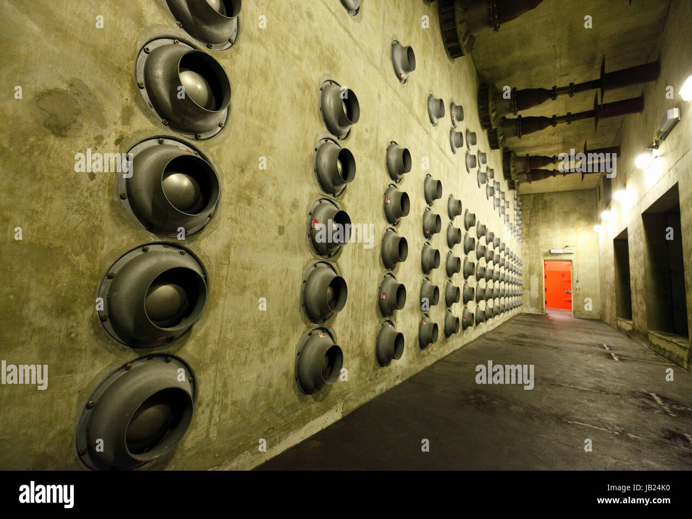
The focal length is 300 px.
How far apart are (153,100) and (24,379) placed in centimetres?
117

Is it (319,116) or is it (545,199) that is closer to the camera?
(319,116)

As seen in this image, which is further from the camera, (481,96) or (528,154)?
(528,154)

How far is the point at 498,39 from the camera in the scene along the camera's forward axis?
21.1 ft

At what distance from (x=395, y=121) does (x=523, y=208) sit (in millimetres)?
14408

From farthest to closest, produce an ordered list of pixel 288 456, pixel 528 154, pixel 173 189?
pixel 528 154
pixel 288 456
pixel 173 189

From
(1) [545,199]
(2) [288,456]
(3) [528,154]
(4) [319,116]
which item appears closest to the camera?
(2) [288,456]

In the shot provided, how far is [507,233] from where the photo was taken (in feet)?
35.6

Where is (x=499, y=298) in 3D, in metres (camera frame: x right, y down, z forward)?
(4.55, 1.15, 8.77)

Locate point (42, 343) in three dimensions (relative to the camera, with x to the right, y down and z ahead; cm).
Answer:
(-104, 29, 101)

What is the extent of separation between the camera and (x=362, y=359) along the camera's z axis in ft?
8.97

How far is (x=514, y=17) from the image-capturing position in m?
4.76

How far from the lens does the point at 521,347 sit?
566cm

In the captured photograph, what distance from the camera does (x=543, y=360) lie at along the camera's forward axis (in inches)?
181

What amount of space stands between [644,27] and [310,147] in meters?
8.02

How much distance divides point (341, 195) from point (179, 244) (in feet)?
4.65

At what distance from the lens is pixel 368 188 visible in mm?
2872

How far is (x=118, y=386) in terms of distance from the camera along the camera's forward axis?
114cm

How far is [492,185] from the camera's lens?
27.4ft

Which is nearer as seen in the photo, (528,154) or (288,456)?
(288,456)

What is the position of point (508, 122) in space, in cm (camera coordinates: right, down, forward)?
(449, -380, 821)

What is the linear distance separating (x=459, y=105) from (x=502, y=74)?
2812mm
